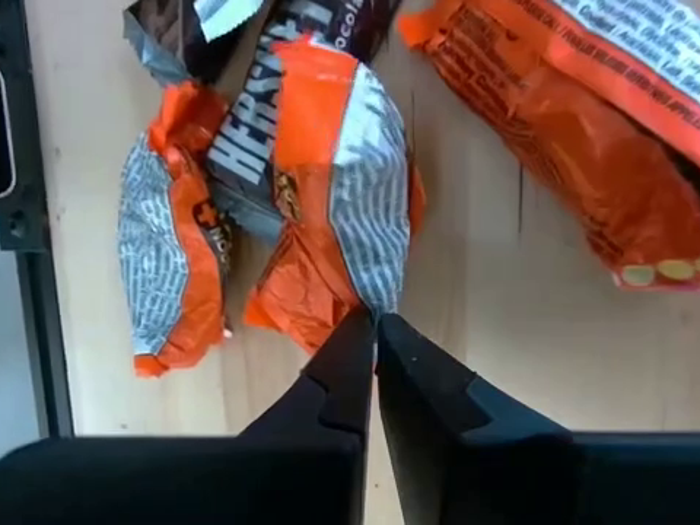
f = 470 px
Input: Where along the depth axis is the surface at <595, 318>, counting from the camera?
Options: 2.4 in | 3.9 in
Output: 3.9 in
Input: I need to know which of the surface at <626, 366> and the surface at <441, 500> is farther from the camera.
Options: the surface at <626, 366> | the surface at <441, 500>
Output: the surface at <626, 366>
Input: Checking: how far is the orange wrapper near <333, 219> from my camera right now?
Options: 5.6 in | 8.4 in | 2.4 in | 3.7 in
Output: 3.7 in
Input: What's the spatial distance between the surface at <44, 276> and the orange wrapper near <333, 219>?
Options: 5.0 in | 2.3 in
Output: 5.0 in
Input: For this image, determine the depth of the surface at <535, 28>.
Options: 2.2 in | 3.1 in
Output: 3.1 in
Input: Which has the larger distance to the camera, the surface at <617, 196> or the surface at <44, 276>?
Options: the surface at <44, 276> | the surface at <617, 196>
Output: the surface at <44, 276>
